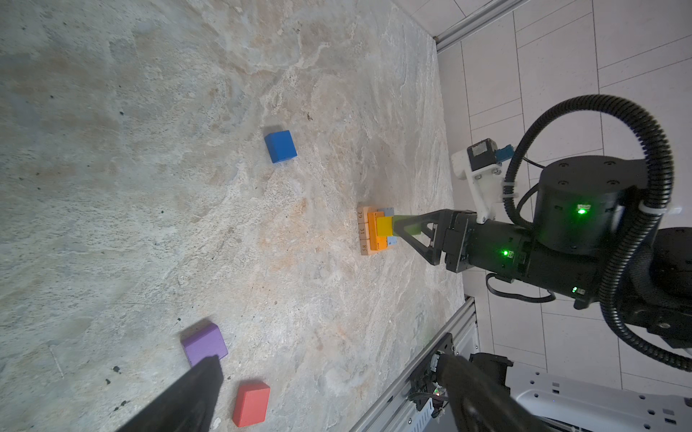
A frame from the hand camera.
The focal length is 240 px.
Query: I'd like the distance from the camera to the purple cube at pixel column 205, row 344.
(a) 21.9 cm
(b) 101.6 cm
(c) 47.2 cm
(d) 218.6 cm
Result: (a)
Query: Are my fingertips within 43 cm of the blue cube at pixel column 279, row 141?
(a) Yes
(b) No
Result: (a)
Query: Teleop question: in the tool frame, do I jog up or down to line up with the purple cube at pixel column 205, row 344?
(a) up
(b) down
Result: (b)
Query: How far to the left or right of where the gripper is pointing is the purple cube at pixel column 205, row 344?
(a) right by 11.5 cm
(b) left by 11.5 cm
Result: (b)
